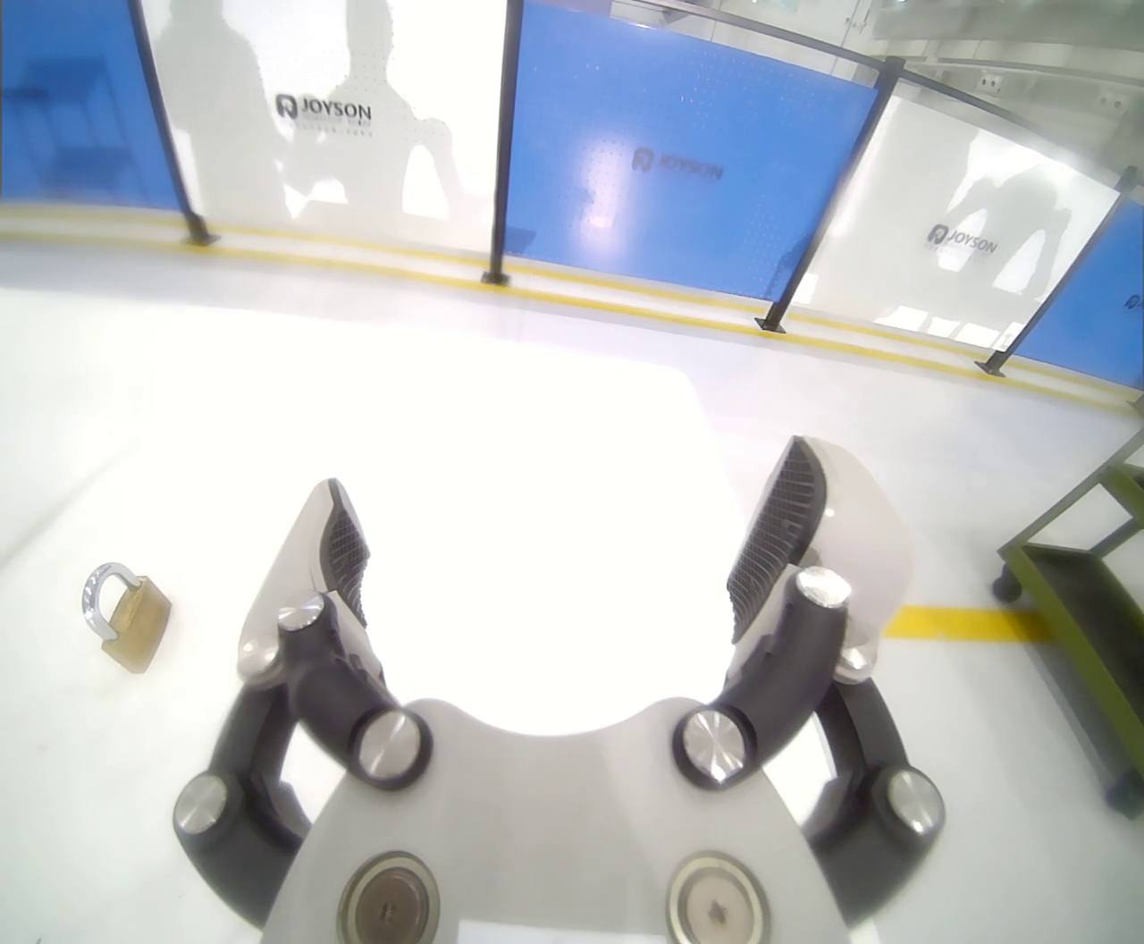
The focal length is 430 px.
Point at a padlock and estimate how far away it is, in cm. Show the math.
Position in the image: (132, 634)
Edges: (103, 651), (140, 577)
Apparent span = √((140 - 103)² + (651 - 577)²) = 83 px
True span ≈ 4.1 cm
Distance = focal length × true span / apparent span = 430 × 4.1 / 83 = 21.2 cm
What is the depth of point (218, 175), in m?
1.824
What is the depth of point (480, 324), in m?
1.818
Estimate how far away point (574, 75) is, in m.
1.587
